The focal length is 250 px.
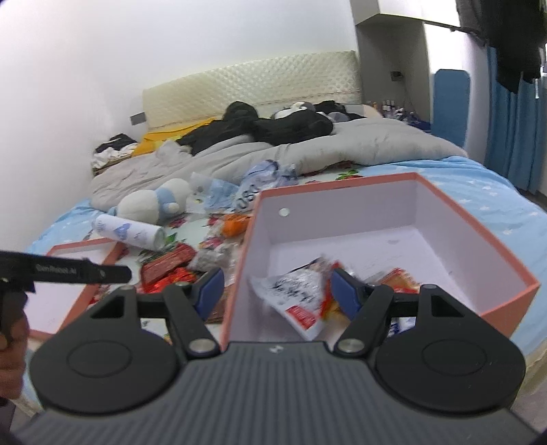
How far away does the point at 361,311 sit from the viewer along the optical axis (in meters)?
0.072

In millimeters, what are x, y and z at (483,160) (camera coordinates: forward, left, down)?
(1730, -1904, -475)

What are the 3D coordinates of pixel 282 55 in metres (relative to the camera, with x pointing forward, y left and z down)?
(1.773, -0.041, -1.266)

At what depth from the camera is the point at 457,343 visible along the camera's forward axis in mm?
47

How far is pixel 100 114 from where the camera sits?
1798 mm

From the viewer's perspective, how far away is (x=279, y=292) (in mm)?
315

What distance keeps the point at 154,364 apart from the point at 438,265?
430 mm

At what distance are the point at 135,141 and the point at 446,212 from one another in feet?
7.557

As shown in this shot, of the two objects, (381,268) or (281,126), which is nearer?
(381,268)

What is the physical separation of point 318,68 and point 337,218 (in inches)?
68.26

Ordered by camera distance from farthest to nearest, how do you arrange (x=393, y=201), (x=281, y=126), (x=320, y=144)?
(x=281, y=126) > (x=320, y=144) > (x=393, y=201)

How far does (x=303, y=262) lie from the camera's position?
439 mm

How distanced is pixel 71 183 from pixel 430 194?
2.082 m

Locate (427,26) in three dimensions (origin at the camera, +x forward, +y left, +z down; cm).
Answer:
(120.2, -107.3, -132.4)

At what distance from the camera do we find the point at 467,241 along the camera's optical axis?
0.272m

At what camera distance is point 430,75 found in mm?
1385

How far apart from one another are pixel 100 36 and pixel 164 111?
1.156 metres

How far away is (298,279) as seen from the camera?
0.324m

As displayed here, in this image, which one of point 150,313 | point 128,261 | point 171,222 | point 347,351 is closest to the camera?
point 347,351

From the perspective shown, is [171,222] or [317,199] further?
[171,222]

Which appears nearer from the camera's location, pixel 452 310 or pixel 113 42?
pixel 452 310

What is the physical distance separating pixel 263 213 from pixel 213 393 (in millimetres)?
418

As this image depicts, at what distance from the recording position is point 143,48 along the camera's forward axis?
1.654 metres
